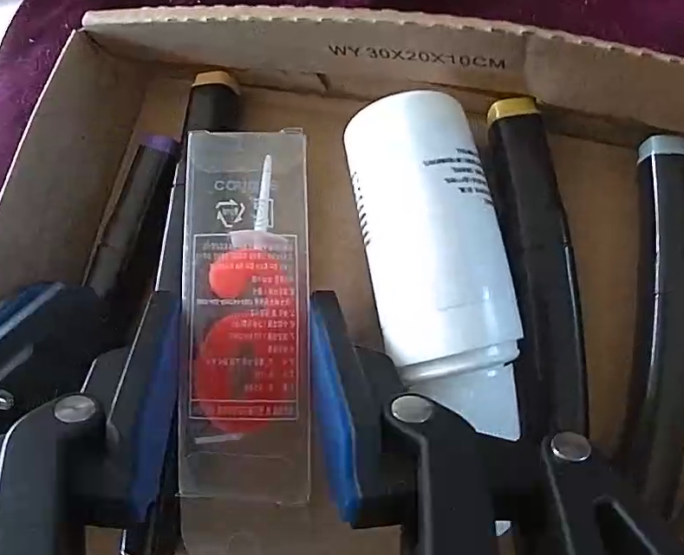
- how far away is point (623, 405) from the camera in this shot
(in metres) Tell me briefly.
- The depth at point (623, 405) is 0.109 m.
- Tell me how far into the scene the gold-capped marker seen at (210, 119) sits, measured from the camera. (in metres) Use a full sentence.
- The camera's distance to the gold-capped marker seen at (210, 119) comes out to 0.139 m.
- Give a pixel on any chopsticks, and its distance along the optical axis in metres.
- I don't see any chopsticks in this image.
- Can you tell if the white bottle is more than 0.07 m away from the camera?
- Yes
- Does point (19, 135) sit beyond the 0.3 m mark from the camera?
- No
